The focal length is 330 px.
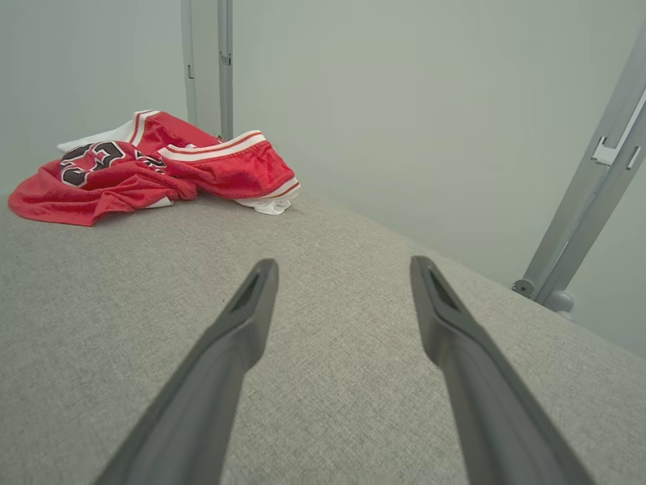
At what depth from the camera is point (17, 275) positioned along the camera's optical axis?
272mm

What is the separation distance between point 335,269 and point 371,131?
1.713 feet

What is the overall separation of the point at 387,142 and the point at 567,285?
0.445m

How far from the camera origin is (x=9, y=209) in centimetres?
36.4

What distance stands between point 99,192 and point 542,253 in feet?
2.223

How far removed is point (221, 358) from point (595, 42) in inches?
25.39

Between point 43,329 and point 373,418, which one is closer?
point 373,418

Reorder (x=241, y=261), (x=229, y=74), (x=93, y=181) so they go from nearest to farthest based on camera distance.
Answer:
(x=241, y=261) → (x=93, y=181) → (x=229, y=74)

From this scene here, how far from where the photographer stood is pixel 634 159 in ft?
1.525

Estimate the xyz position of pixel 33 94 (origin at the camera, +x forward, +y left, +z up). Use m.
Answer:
(0.761, 0.675, 0.345)

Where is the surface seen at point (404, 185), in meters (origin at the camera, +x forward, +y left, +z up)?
(0.728, -0.181, 0.126)

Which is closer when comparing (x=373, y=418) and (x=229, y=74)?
(x=373, y=418)

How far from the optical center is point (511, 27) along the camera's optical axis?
1.692 ft

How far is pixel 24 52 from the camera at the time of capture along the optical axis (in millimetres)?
720

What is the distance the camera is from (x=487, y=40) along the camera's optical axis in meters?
0.543

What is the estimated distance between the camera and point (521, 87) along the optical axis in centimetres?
53.0

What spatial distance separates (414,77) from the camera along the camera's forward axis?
645mm

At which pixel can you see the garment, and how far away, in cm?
(237, 171), 37.9 cm
